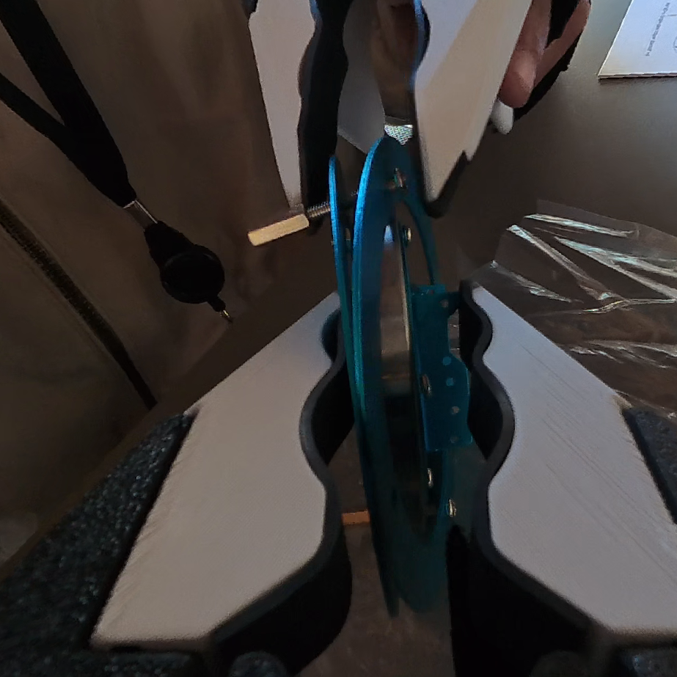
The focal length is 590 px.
Prompt: Is the camera closer to the point at (144, 535) than to the brass standoff located at (276, 234)? (yes/no)
Response: yes

Prompt: Is the camera closer to the point at (400, 237) than to the point at (114, 408)? (yes/no)
Response: yes

Prompt: Is the camera closer to the point at (389, 348) than to the point at (240, 422)? (yes/no)
Response: no

Prompt: Guess how far the point at (245, 386) is from the lens. A rough figure will do. Don't use digits.
Response: ten centimetres

